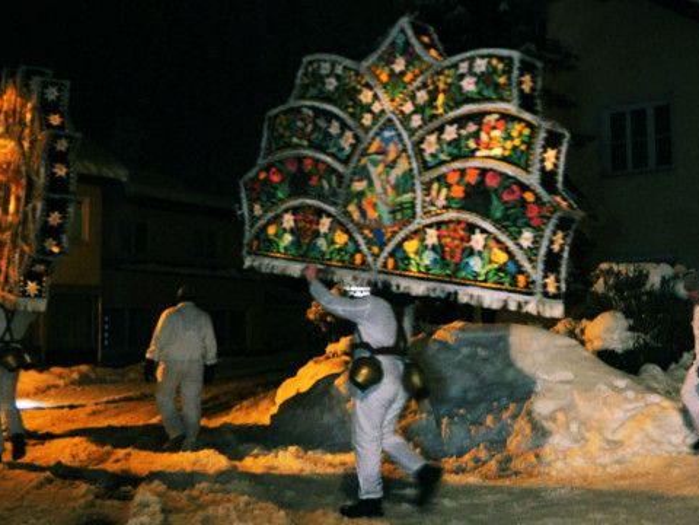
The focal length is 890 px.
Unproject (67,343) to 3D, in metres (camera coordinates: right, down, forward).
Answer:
(-8.39, 2.41, 26.85)

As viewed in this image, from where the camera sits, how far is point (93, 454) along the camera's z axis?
10144mm

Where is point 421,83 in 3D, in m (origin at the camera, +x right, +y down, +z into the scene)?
(0.58, -1.43, 7.18)

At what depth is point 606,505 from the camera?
22.1 feet

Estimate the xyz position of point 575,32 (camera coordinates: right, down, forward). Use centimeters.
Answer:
(447, -453, 1754)

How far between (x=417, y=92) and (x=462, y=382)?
3.80 m

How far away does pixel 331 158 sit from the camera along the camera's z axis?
782 centimetres

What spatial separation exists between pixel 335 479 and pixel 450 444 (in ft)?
4.83

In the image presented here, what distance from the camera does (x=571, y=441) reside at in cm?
857

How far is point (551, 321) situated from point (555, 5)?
22.0 ft

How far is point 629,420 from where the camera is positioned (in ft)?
28.6

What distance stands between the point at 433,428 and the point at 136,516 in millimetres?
3604

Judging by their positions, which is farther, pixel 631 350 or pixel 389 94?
pixel 631 350

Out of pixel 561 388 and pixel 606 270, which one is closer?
pixel 561 388

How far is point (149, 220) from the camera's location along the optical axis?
3025 cm

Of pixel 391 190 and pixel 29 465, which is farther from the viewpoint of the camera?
pixel 29 465

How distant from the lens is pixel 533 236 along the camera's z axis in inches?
255

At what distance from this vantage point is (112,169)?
26.7 m

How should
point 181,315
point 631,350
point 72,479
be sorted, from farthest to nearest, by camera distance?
1. point 631,350
2. point 181,315
3. point 72,479

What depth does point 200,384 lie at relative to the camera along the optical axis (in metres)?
10.2

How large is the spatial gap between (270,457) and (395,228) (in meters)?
3.01

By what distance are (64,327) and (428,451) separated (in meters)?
20.1

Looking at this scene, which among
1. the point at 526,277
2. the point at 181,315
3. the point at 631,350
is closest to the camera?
the point at 526,277
